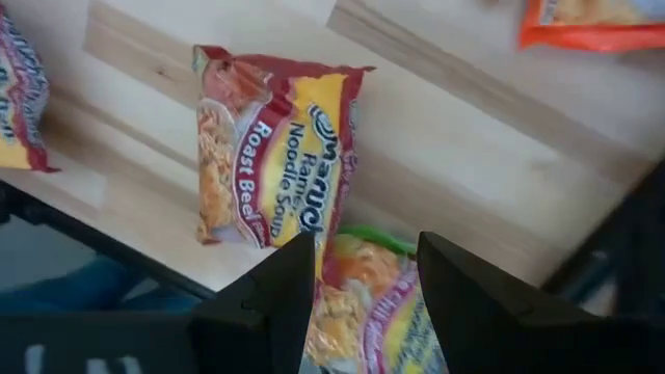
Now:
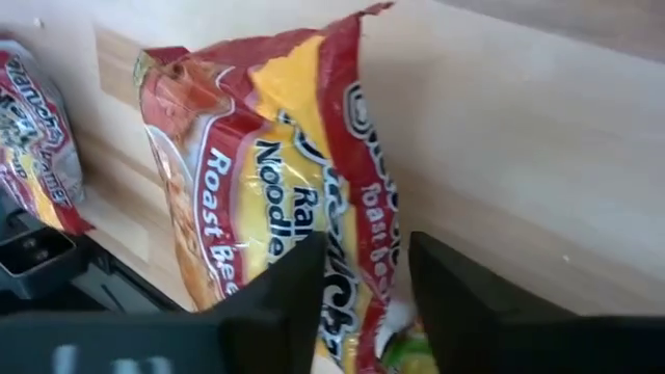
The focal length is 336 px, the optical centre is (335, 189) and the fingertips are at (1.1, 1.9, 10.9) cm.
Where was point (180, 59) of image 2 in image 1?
[230, 59]
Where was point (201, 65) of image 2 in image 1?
[250, 68]
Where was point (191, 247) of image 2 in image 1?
[223, 179]
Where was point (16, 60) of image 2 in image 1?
[7, 11]
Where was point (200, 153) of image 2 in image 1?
[248, 122]
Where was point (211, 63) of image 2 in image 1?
[257, 68]
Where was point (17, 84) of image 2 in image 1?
[10, 33]
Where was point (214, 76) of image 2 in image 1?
[262, 76]
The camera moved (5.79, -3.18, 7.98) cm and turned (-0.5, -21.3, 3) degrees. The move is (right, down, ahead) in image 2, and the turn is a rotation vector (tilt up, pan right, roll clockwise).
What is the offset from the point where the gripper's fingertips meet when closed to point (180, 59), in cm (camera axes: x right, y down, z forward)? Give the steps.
Match in image 1: (230, 59)
Lens distortion: small
Corrected for the turn = (230, 59) rotated by (0.5, 21.3, -3) degrees = (352, 64)
Disparity in x = 352 − 180 = 172 px
Pixels from centre = 352 − 335 = 17 px
Depth = (focal length × move right − pixels from centre × move ahead) / disparity = (336 × 5.79 − 17 × 7.98) / 172 = (1945.44 − 135.66) / 172 = 1809.78 / 172 = 10.5 cm
Right of the camera = (x − centre x) × depth / focal length = (180 − 335) × 10.5 / 336 = -4.8 cm
Down from the camera = (y − centre y) × depth / focal length = (59 − 189) × 10.5 / 336 = -4.1 cm
From the fingertips = (right, down, depth) − fingertips = (-4.8, -4.1, 10.5) − (1.1, 1.9, 10.9) = (-5.9, -6.0, -0.4) cm
Between the fingers? no
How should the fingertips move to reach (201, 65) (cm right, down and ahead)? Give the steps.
Match in image 1: (250, 68)
Lens distortion: small
Corrected for the turn = (250, 68) rotated by (0.5, 21.3, -3) degrees = (371, 69)
Disparity in x = 371 − 201 = 170 px
Pixels from centre = 371 − 335 = 36 px
Depth = (focal length × move right − pixels from centre × move ahead) / disparity = (336 × 5.79 − 36 × 7.98) / 170 = (1945.44 − 287.28) / 170 = 1658.16 / 170 = 9.8 cm
Right of the camera = (x − centre x) × depth / focal length = (201 − 335) × 9.8 / 336 = -3.9 cm
Down from the camera = (y − centre y) × depth / focal length = (65 − 189) × 9.8 / 336 = -3.6 cm
From the fingertips = (right, down, depth) − fingertips = (-3.9, -3.6, 9.8) − (1.1, 1.9, 10.9) = (-5.0, -5.5, -1.1) cm
Between the fingers? no
